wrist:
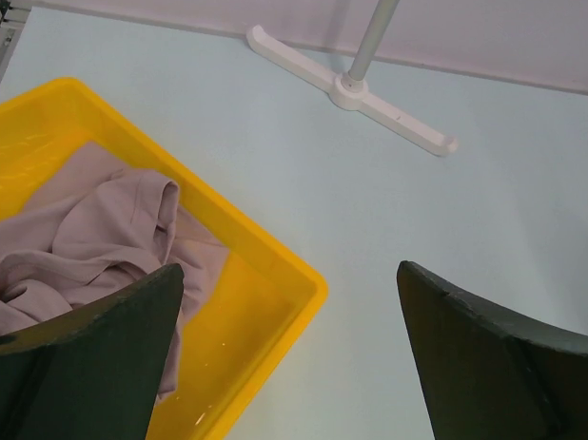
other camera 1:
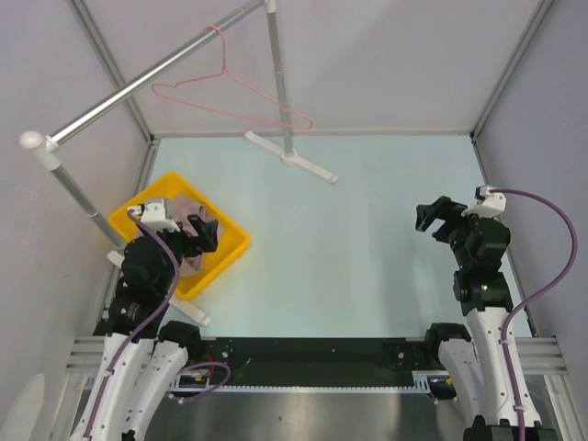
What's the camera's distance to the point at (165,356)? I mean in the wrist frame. About 128 millimeters.
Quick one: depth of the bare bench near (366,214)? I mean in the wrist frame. About 485 millimeters.
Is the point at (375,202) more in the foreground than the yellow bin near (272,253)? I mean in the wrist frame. No.
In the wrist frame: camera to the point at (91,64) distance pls About 499 millimeters.
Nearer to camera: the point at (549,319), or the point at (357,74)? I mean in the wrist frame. The point at (549,319).
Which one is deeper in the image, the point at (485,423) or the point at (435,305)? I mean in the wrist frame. The point at (435,305).
